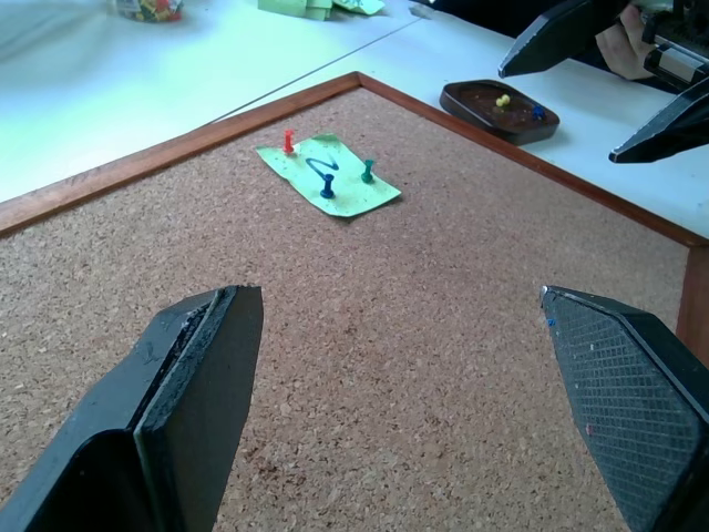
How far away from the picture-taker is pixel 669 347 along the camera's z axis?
2.77 inches

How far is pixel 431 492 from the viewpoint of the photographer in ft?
0.471

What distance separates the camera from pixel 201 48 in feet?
1.216

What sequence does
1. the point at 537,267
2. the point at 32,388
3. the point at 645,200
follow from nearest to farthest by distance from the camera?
1. the point at 32,388
2. the point at 537,267
3. the point at 645,200

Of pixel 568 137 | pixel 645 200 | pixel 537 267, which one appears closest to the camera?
pixel 537 267

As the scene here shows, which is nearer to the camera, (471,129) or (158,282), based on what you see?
(158,282)

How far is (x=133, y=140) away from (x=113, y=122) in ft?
0.076

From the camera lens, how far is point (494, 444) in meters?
0.159

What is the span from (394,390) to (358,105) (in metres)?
0.241

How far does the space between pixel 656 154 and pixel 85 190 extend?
0.849 feet

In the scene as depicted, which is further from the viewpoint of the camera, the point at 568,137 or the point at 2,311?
the point at 568,137

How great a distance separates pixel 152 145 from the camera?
0.808 ft

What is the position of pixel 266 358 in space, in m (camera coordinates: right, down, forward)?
(-0.034, 0.035, 0.167)

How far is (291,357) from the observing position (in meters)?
0.170

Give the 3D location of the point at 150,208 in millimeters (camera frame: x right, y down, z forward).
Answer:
(-100, -29, 213)

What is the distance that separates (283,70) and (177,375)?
1.169 ft

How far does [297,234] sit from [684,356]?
17.4cm

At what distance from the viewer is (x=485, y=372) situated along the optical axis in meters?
0.180

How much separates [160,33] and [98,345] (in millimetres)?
329

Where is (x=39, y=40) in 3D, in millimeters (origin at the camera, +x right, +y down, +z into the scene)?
(-236, -171, 321)

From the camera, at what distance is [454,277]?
21.7cm

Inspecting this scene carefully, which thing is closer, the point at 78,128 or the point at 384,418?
the point at 384,418

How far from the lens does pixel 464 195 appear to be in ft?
0.888
